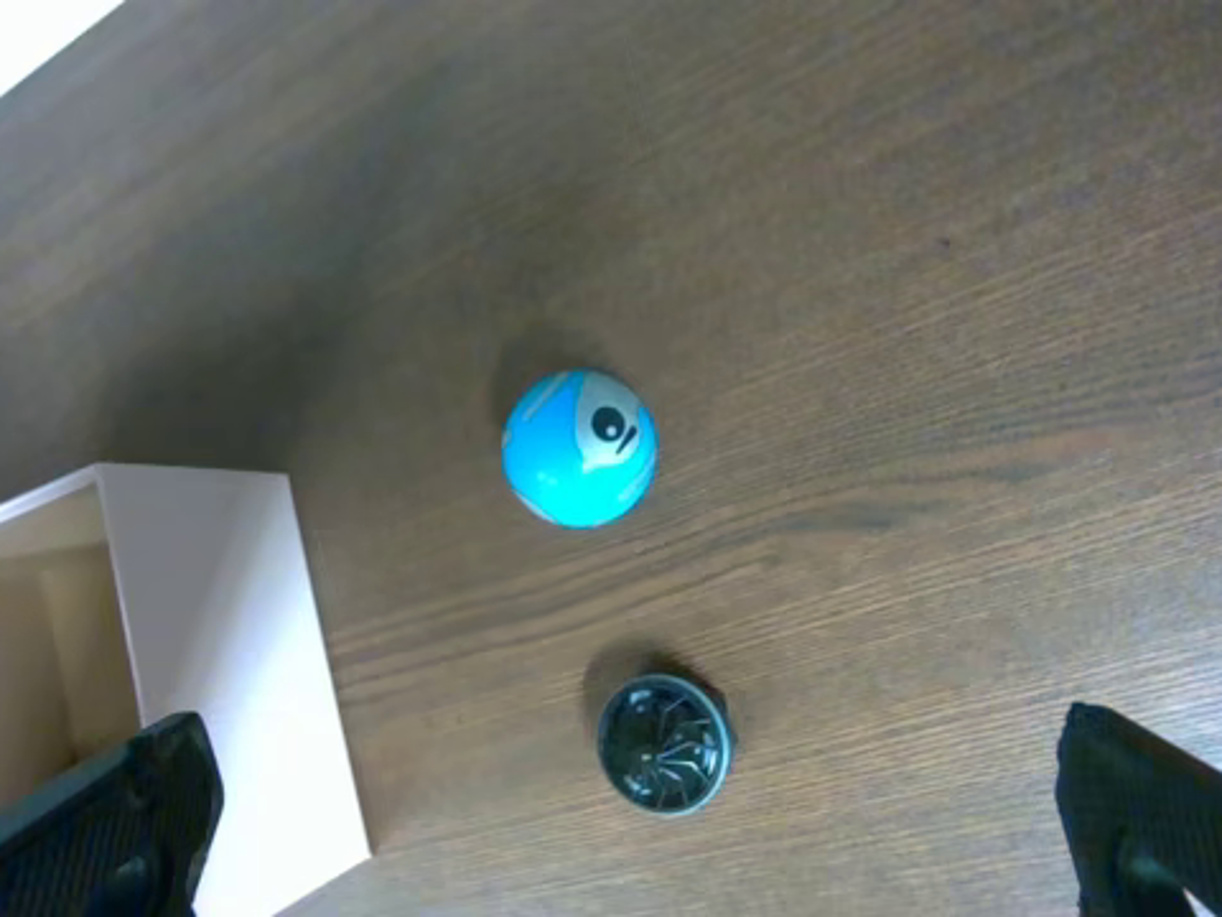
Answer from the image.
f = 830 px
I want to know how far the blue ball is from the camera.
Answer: 29.7 centimetres
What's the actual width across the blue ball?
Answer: 5.7 centimetres
